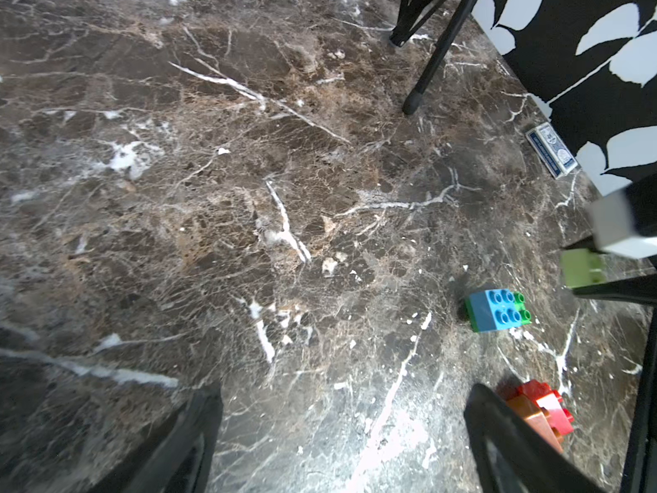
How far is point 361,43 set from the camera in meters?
0.368

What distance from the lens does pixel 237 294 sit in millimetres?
196

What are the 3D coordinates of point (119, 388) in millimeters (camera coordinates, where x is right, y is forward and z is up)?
(-111, 156, -71)

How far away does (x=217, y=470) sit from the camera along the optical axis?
0.161 metres

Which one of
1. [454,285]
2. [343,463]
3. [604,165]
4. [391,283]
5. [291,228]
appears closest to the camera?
[343,463]

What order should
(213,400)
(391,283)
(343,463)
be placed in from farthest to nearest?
(391,283) → (343,463) → (213,400)

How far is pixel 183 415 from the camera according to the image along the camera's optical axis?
0.080 m

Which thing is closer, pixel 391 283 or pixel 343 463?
pixel 343 463

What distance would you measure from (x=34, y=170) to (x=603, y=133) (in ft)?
2.786

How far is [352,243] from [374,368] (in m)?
0.097

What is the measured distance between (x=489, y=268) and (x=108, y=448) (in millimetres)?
347

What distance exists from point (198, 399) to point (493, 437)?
8.6 cm

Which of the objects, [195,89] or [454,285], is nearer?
[195,89]

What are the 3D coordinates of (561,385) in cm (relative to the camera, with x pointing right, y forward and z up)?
(25.3, 30.0, -14.0)

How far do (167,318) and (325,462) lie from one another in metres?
0.130

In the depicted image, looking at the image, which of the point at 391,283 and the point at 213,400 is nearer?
the point at 213,400

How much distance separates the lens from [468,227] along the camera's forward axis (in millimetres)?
327

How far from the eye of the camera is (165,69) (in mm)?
233

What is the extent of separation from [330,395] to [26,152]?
9.39 inches

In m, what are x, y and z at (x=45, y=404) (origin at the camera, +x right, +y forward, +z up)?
(-0.136, 0.143, -0.071)

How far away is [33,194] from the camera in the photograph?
0.169 metres

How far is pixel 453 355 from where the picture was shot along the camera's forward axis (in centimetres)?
25.4

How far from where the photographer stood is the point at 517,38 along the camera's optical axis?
23.24 inches
